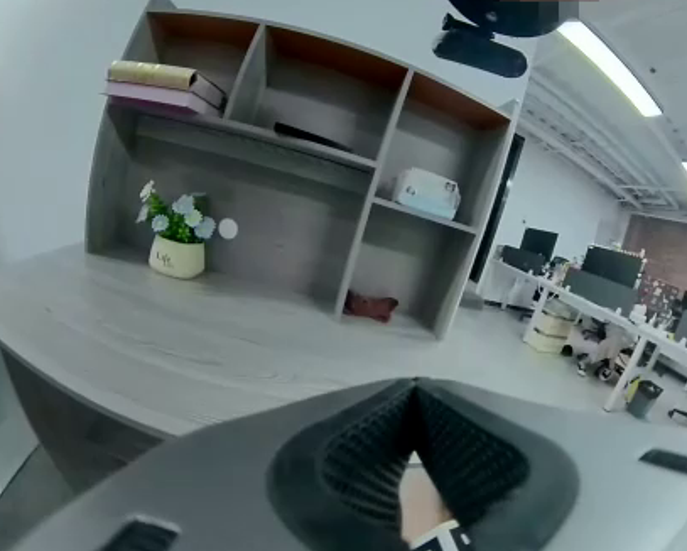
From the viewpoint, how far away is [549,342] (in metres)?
2.114

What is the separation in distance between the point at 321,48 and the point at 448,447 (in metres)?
0.615

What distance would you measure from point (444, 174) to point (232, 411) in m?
0.617

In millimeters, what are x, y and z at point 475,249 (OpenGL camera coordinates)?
(286, 56, -502)

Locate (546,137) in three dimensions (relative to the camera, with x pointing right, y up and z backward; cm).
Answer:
(265.9, 190.5, -243.6)

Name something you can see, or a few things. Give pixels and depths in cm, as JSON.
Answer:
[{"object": "potted plant", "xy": [176, 234], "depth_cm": 50.3}]

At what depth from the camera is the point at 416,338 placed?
54.0 centimetres

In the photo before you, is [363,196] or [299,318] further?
[363,196]

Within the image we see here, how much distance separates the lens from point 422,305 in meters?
0.653

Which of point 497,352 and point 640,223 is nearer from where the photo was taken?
point 497,352

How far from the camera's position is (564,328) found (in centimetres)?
206.1

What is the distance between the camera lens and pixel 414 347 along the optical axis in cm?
50.4

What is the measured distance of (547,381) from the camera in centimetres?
161.2

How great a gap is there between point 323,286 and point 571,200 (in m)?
4.397

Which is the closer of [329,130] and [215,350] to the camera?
[215,350]

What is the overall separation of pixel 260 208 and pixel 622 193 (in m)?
5.277

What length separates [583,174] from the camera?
2.726m

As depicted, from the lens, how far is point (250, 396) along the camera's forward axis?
0.306 metres
